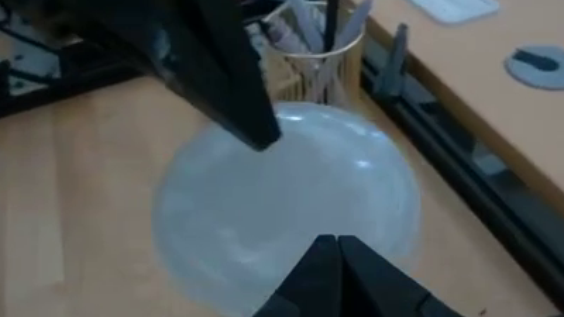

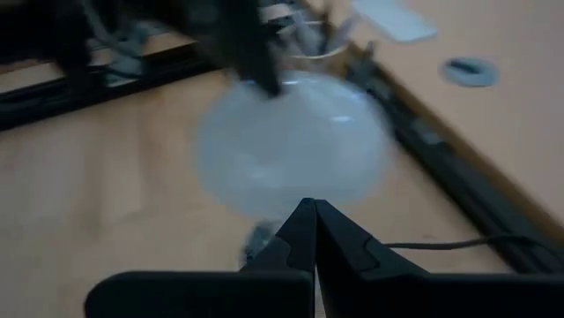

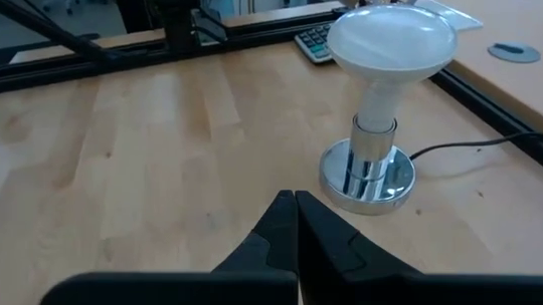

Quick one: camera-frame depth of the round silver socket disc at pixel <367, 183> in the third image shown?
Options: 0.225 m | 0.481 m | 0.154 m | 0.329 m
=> 0.329 m
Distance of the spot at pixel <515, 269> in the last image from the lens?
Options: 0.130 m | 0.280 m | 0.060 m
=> 0.280 m
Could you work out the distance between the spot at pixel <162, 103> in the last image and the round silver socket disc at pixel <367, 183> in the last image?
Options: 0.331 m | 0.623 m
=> 0.331 m
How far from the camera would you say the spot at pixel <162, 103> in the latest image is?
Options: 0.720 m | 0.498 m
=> 0.498 m
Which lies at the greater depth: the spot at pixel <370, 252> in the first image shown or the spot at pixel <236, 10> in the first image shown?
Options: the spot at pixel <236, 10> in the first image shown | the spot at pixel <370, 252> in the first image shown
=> the spot at pixel <236, 10> in the first image shown
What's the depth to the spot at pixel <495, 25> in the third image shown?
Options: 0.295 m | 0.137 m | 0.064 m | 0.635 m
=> 0.635 m
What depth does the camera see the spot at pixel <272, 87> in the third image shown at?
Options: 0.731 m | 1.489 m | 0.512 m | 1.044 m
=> 0.512 m
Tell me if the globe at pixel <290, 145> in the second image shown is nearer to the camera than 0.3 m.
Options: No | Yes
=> Yes
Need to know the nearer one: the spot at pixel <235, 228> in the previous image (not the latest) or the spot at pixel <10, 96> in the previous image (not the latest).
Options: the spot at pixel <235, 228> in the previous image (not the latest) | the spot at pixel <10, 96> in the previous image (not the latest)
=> the spot at pixel <235, 228> in the previous image (not the latest)
